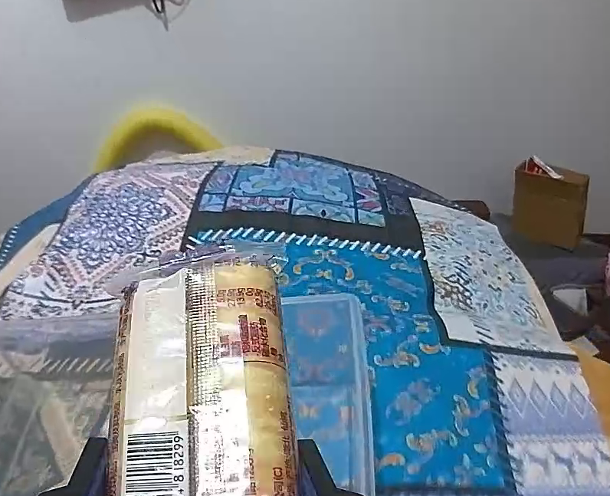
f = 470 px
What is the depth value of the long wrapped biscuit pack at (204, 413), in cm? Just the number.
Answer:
9
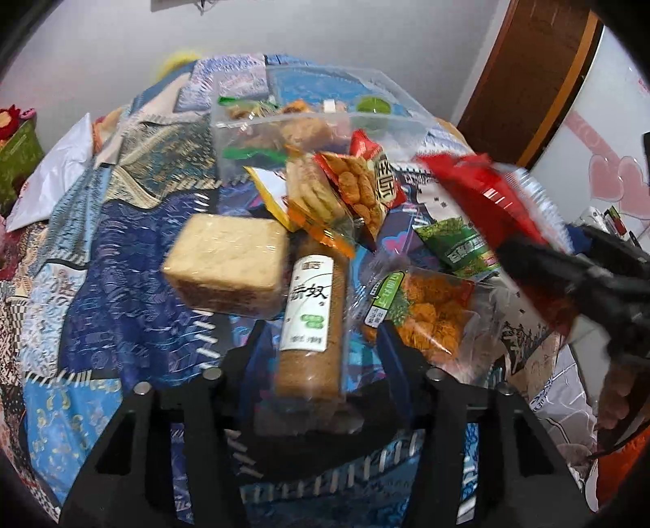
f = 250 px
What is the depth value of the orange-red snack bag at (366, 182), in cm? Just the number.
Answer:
17
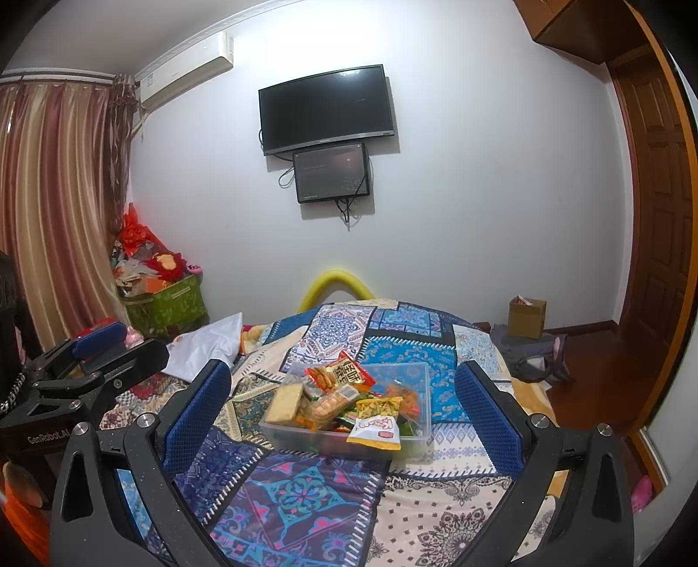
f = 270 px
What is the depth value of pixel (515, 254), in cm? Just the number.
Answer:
131
